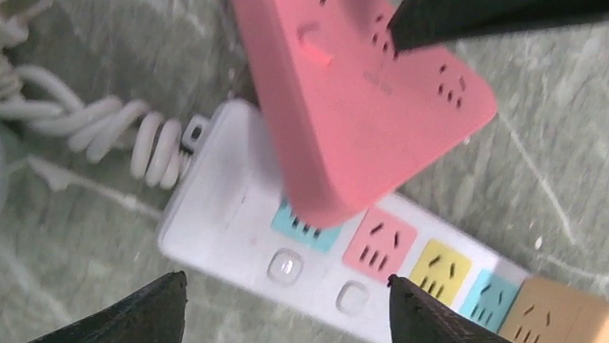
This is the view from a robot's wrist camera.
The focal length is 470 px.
> What lateral correction lines the TCP up with the plug at (571, 327) in mm? A rough figure will do.
right 146 millimeters
> How much left-right adjustment before the fingers are lined up with the pink power strip in mm? A rough figure will do.
right 34 millimeters
> How far must the jaws travel forward to reach the level of the plug at (571, 327) in mm? A rough figure will do.
35 millimeters
